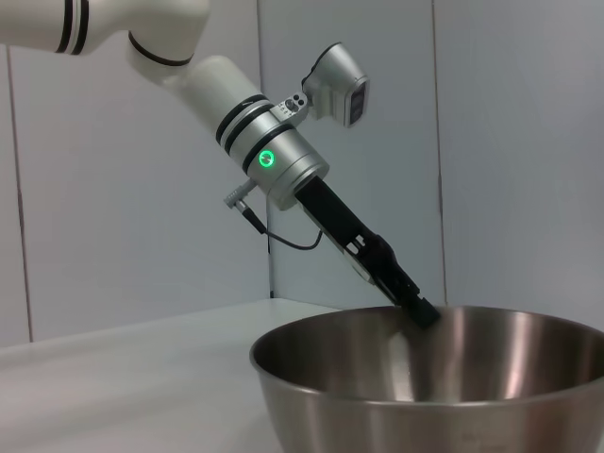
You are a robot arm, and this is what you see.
How far back from the lens is pixel (335, 159)? (in cm) No need to be exact. Answer in JSON.
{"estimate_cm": 94}

From where this photo was taken, how far away is pixel (498, 236)? (in cm) No need to be exact. Answer in JSON.
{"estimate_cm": 69}

Is pixel (143, 403) less than 100 cm from the camera? Answer in JSON.
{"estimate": true}

How far is pixel (366, 54) from where the picture was taken? (in cm) No need to be exact. Answer in JSON.
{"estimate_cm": 86}

From the camera's point of view, is pixel (505, 20) or pixel (436, 379) farther away? Answer in JSON.
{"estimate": "pixel (505, 20)"}

How far do you reckon pixel (335, 159) is from pixel (436, 379)? (in cm) No need to be exact. Answer in JSON.
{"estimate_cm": 55}

